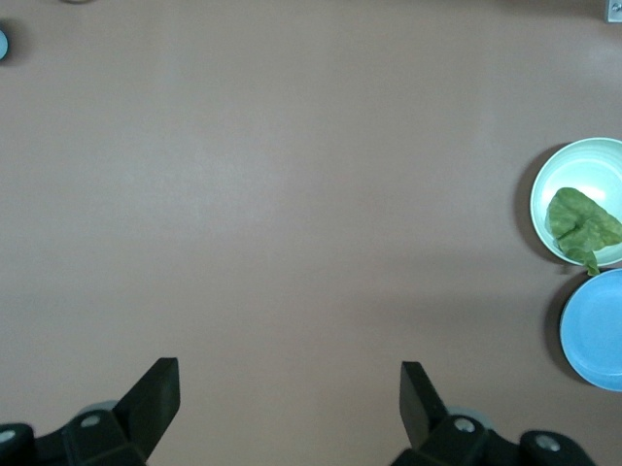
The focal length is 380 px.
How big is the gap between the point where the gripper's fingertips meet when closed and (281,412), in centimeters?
52.3

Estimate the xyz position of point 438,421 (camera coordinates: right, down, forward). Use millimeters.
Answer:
(37, 55, 112)

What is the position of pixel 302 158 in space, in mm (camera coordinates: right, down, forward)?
(-18, -127, 610)

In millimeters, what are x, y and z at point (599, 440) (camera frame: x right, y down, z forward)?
(473, 337, 622)

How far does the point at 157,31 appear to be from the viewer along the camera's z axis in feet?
1.984

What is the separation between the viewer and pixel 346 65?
601 millimetres

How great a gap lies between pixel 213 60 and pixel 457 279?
1.745ft

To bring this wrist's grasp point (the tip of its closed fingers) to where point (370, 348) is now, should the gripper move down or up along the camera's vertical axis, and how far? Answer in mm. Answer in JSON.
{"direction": "down", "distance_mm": 121}

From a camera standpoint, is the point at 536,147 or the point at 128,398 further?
the point at 536,147

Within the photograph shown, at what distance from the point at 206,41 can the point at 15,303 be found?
543mm

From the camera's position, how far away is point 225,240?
2.031 feet

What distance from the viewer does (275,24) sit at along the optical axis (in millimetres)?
600

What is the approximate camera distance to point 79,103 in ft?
2.010

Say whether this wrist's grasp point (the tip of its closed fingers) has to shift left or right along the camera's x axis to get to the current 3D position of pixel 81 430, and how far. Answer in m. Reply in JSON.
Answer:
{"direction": "left", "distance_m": 0.052}

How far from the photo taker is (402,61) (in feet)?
1.963

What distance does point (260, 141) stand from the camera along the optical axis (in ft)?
2.000

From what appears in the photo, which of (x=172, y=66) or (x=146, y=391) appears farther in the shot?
(x=172, y=66)

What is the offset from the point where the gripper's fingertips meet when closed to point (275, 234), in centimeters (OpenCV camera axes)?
(-5.3, -6.7, 45.3)

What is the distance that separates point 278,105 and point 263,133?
0.051 meters

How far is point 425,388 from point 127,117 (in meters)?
0.644

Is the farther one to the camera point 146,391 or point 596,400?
point 596,400

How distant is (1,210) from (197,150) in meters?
0.347

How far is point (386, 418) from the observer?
62.7cm

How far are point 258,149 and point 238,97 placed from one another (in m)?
0.089

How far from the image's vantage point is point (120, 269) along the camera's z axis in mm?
625
